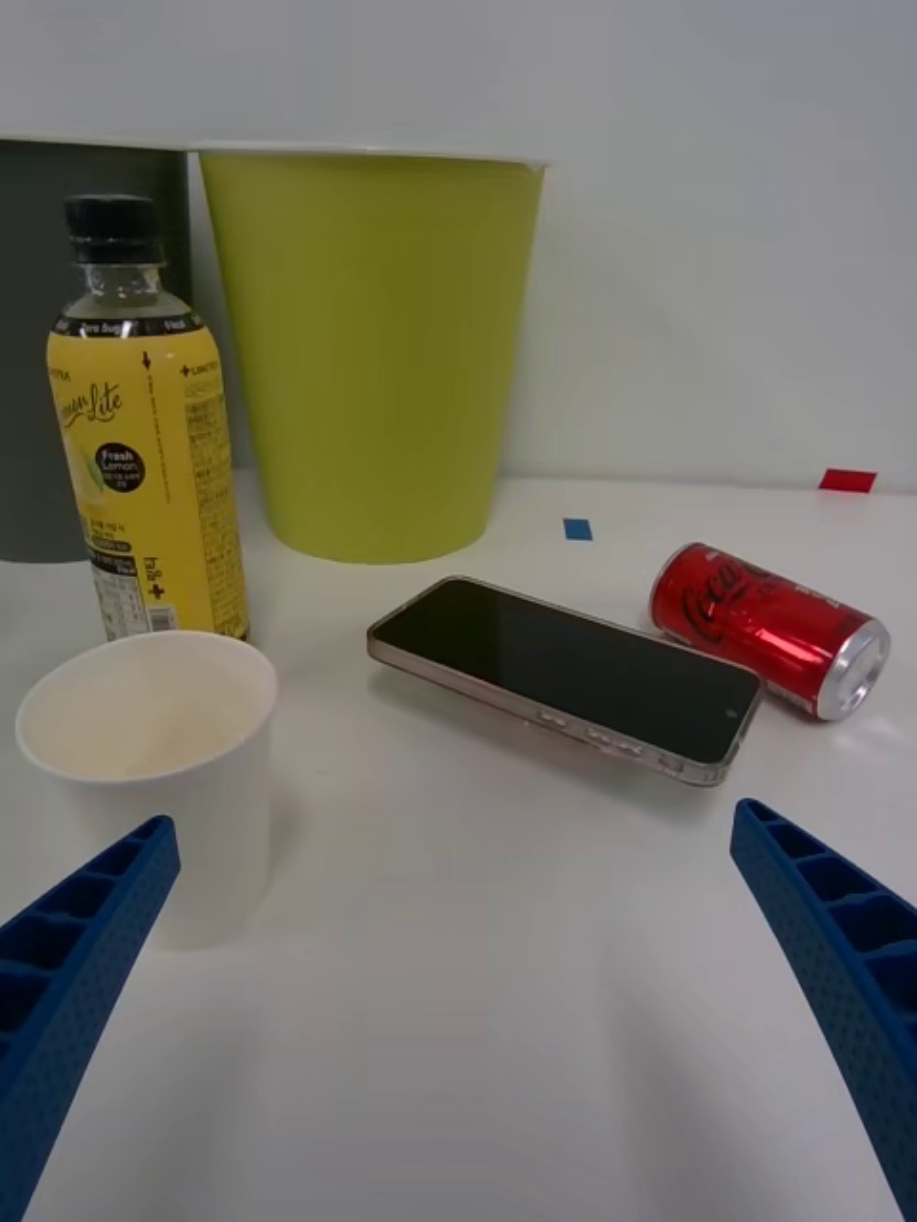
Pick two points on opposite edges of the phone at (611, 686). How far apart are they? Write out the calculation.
Physical size ≈ 16.0 cm
Edges: (399, 609), (741, 734)
Size in the image = √((741 − 399)² + (734 − 609)²) = 364 px
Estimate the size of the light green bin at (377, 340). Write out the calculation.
Physical size ≈ 22.4 cm
Edges: (355, 559), (372, 155)
Size in the image = √((372 − 355)² + (559 − 155)²) = 404 px
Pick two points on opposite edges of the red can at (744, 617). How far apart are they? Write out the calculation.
Physical size ≈ 11.3 cm
Edges: (659, 575), (874, 682)
Size in the image = √((874 − 659)² + (682 − 575)²) = 240 px
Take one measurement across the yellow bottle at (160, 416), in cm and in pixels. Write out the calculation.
Physical size ≈ 6.1 cm
Edges: (61, 429), (224, 408)
Size in the image = √((224 − 61)² + (429 − 408)²) = 164 px
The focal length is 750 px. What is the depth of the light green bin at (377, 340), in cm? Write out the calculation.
Distance from the camera = focal length × physical size ÷ size in the image = 750 × 22.4 ÷ 404 = 41.6 cm
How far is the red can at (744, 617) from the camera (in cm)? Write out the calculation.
Distance from the camera = focal length × physical size ÷ size in the image = 750 × 11.3 ÷ 240 = 35.3 cm
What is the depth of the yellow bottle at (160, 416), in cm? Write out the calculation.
Distance from the camera = focal length × physical size ÷ size in the image = 750 × 6.1 ÷ 164 = 27.9 cm
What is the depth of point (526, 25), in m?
0.469
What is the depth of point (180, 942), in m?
0.235
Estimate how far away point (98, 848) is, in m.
0.204
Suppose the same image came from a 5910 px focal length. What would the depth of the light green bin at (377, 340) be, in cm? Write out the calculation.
Distance from the camera = focal length × physical size ÷ size in the image = 5910 × 22.4 ÷ 404 = 327.7 cm
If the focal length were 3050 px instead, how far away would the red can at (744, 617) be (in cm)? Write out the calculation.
Distance from the camera = focal length × physical size ÷ size in the image = 3050 × 11.3 ÷ 240 = 143.6 cm
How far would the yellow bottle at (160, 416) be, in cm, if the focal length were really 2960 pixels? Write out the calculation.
Distance from the camera = focal length × physical size ÷ size in the image = 2960 × 6.1 ÷ 164 = 110.1 cm
